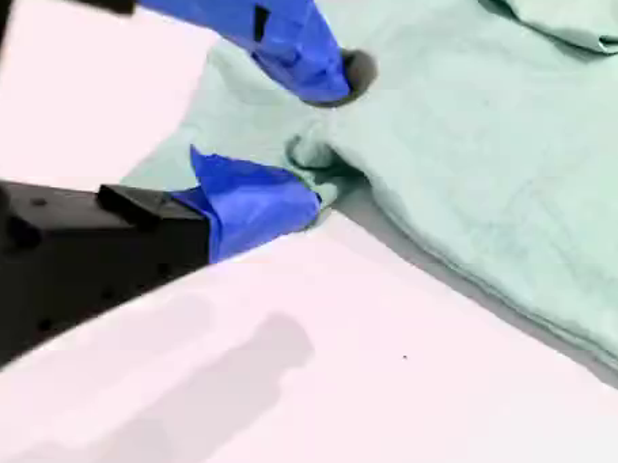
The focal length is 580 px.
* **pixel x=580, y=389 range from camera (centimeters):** 13
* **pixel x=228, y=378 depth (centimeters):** 15
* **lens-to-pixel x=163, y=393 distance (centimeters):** 15
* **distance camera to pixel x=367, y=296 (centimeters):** 16
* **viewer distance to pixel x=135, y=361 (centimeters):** 16
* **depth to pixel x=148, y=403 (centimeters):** 14
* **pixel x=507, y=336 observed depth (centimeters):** 15
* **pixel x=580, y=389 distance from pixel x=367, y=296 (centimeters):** 6
